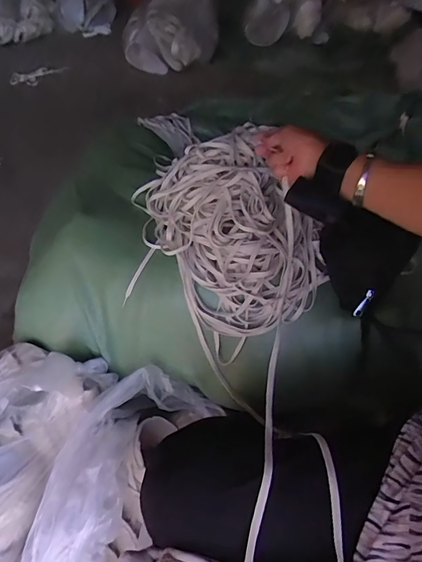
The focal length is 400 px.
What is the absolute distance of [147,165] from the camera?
94.7 centimetres

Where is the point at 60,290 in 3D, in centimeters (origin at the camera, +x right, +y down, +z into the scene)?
(-28.0, 1.8, 75.1)

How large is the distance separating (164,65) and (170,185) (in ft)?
5.916

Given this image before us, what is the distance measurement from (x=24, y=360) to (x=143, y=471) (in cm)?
29.4

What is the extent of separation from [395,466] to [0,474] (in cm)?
57.2

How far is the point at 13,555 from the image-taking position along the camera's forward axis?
58.9 centimetres

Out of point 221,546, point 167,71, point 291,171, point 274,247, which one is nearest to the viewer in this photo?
point 221,546

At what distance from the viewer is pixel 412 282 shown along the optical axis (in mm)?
686

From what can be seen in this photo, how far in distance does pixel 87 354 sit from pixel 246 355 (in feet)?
1.020

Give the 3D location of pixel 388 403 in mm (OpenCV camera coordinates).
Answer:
(315, 219, 718)

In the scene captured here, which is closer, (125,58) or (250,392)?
(250,392)

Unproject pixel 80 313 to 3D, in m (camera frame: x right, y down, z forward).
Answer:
(-0.240, 0.060, 0.747)

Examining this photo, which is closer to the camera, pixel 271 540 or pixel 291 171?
pixel 271 540

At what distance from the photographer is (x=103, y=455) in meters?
0.591

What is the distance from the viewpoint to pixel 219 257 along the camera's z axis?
0.636m

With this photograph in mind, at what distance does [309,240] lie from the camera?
26.78 inches

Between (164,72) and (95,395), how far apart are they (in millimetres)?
2044

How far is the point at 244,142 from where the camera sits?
716 mm

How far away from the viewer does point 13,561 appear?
587 millimetres

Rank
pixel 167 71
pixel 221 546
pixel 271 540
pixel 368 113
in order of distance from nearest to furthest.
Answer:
pixel 271 540 → pixel 221 546 → pixel 368 113 → pixel 167 71

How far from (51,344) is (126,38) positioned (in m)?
1.965

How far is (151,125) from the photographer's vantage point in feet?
3.814

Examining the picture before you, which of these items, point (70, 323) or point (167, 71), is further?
point (167, 71)
